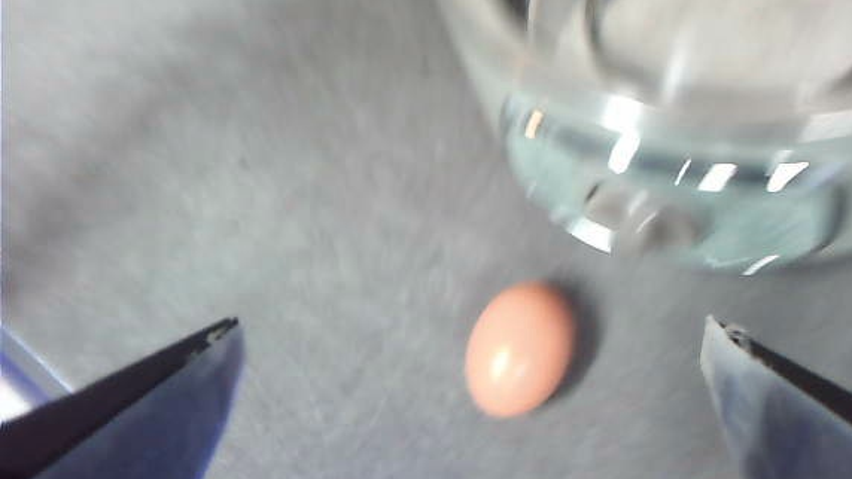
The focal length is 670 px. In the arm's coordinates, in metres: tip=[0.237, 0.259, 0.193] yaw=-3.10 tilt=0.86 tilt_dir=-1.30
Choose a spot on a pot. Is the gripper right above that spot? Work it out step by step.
Pot: at (715, 225)
Spot straight below the gripper: (587, 445)
Gap right in the picture ≈ 0.055 m
Gap up in the picture ≈ 0.058 m
Picture right, in the arm's axes = (cos(yaw), sin(yaw)) = (cos(-3.10), sin(-3.10)) = (-0.999, -0.042)
Picture up, in the arm's axes = (-sin(yaw), cos(yaw)) = (0.042, -0.999)
Move = gap right · picture right + gap up · picture up = 0.055 · (-0.999, -0.042) + 0.058 · (0.042, -0.999) = (-0.053, -0.060) m
Goal = tip + move = (0.237, 0.259) + (-0.053, -0.060) = (0.184, 0.199) m
Length of the move = √((-0.053)² + (-0.060)²) = 0.080 m
Lined up (within 0.02 m)? 0.080 ≥ 0.02, so no
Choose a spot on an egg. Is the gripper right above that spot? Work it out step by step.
Egg: at (522, 350)
Spot straight below the gripper: (587, 445)
Gap right in the picture ≈ -0.021 m
Gap up in the picture ≈ 0.032 m
Picture right, in the arm's axes = (cos(yaw), sin(yaw)) = (cos(-3.10), sin(-3.10)) = (-0.999, -0.042)
Picture up, in the arm's axes = (-sin(yaw), cos(yaw)) = (0.042, -0.999)
Move = gap right · picture right + gap up · picture up = -0.021 · (-0.999, -0.042) + 0.032 · (0.042, -0.999) = (0.022, -0.031) m
Goal = tip + move = (0.237, 0.259) + (0.022, -0.031) = (0.259, 0.228) m
Length of the move = √(0.022² + (-0.031)²) = 0.038 m
Lined up (within 0.02 m)? 0.038 ≥ 0.02, so no
